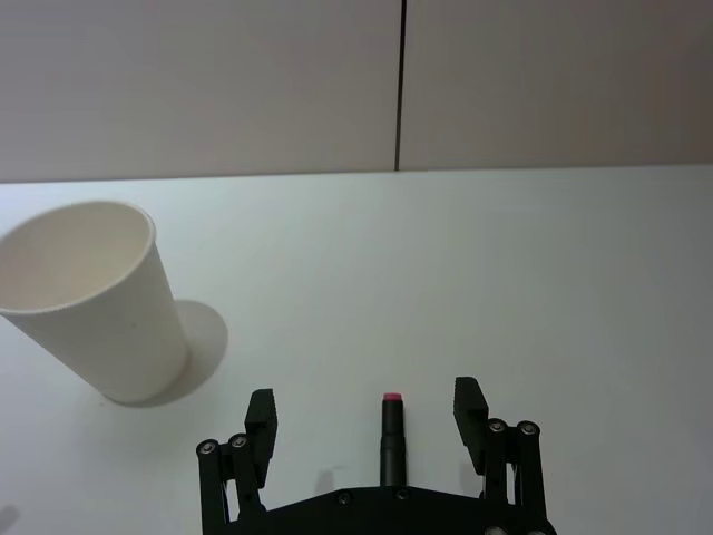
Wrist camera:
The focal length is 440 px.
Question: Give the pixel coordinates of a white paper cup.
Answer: column 95, row 302

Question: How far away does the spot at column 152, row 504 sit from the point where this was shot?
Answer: 24.2 centimetres

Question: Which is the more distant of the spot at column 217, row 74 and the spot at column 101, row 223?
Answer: the spot at column 217, row 74

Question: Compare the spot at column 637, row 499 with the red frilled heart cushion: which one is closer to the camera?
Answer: not found

